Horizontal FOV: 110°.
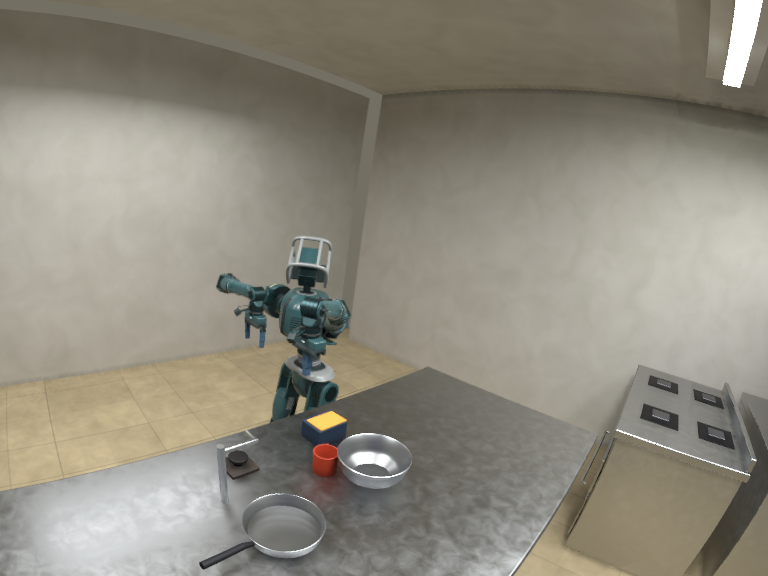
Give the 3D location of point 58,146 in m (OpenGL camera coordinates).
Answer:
(-2.720, 1.183, -2.398)

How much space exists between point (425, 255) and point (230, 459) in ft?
11.603

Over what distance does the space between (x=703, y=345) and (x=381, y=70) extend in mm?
4045

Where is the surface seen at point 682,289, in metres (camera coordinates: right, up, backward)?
(2.527, -0.013, -2.716)

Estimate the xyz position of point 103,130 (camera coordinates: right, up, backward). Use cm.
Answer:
(-243.5, 136.7, -267.2)

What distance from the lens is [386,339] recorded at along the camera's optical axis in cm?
490.4

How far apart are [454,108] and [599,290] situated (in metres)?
2.453

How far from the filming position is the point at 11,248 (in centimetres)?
227.3

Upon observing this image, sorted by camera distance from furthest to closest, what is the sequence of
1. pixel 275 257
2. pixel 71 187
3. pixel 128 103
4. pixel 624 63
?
1. pixel 275 257
2. pixel 128 103
3. pixel 71 187
4. pixel 624 63

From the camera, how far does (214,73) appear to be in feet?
10.822

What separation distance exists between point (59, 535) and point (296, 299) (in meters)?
1.390

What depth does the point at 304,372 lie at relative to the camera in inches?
47.50

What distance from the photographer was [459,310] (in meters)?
4.206

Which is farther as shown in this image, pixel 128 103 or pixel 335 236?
pixel 335 236

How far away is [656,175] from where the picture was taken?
2784mm

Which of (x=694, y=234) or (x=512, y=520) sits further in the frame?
(x=694, y=234)

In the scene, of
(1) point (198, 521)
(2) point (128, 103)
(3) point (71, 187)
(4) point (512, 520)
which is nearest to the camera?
(1) point (198, 521)

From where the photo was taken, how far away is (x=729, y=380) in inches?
95.56

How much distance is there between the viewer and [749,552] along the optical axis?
1.214 metres

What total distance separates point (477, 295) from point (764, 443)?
3.018m

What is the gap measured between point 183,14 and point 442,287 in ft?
12.158

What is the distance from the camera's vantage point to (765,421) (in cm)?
176.2
